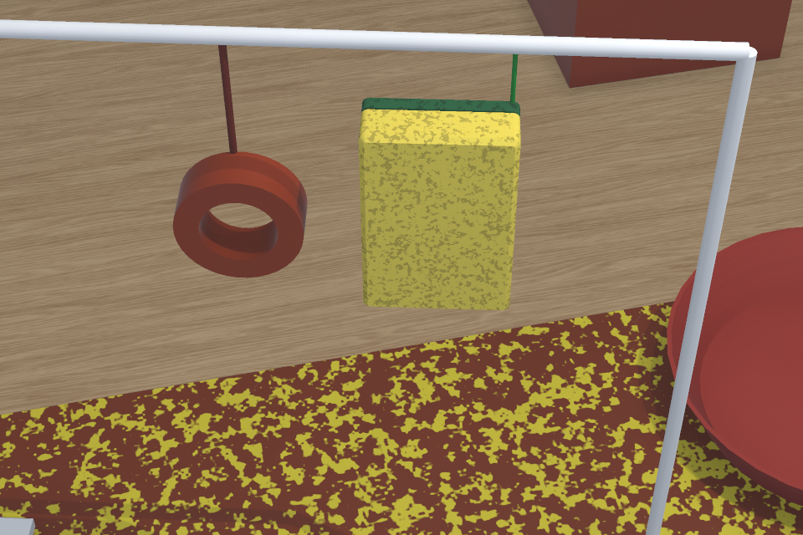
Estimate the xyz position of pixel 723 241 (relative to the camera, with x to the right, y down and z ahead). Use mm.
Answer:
(492, -40, 2341)

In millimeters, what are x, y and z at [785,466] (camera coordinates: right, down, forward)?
(244, 127, 974)

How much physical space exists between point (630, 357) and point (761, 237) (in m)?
0.126

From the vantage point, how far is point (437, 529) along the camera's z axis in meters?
0.947

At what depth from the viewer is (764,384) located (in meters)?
1.022

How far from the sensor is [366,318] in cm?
222.9

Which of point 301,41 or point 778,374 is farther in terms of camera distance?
point 778,374

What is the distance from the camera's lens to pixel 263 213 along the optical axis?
2387 mm

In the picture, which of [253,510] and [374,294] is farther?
[253,510]

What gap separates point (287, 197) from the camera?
607 mm

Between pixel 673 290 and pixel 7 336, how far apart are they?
975 millimetres

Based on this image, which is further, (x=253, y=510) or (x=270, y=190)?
(x=253, y=510)

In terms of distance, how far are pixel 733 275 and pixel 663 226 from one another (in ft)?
4.327

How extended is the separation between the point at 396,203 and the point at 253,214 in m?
1.807

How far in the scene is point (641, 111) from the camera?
256.0 centimetres

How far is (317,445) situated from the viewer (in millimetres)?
994

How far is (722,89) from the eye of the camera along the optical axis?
2.601 metres
